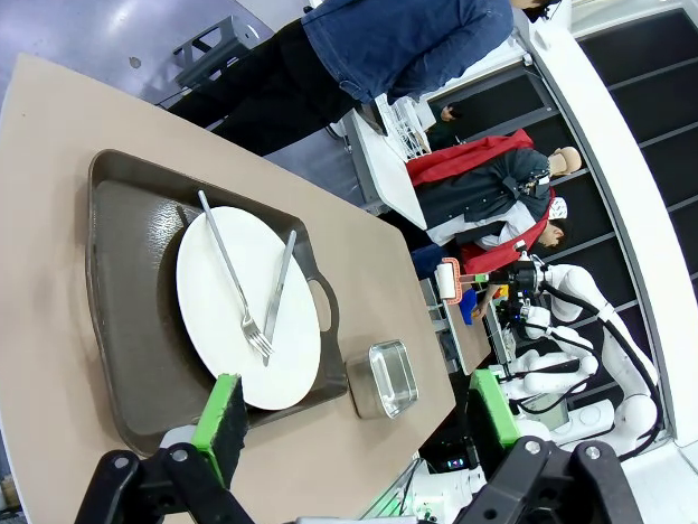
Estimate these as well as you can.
depth to the spot at pixel (322,315) = 66 cm.
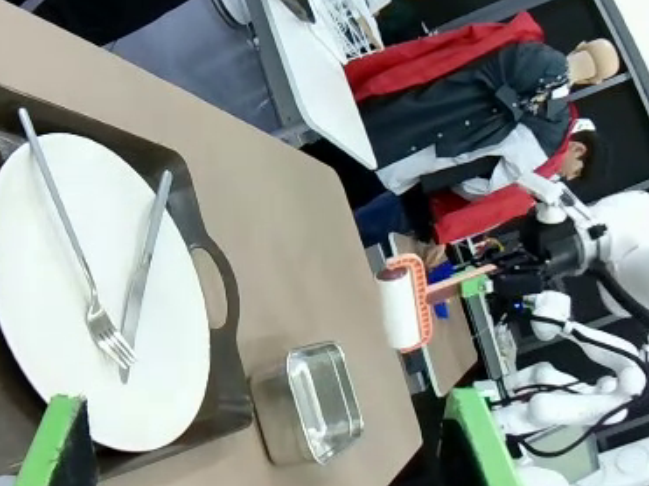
depth to the spot at pixel (237,408) = 61 cm.
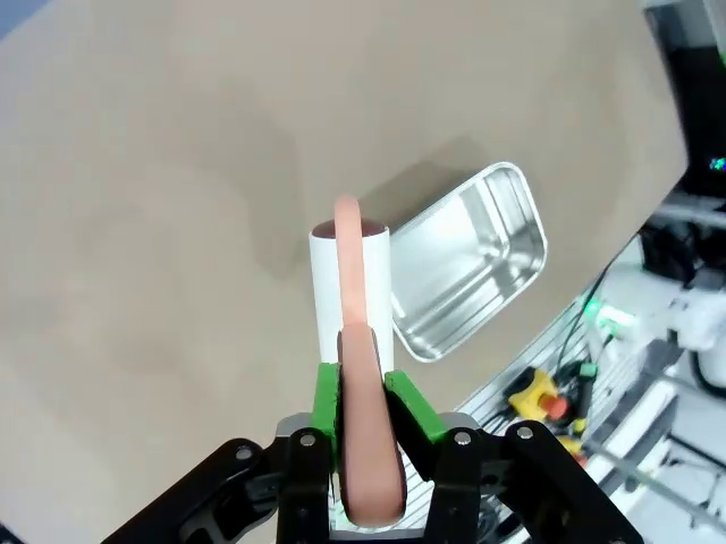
depth to the spot at pixel (572,289) = 51 cm.
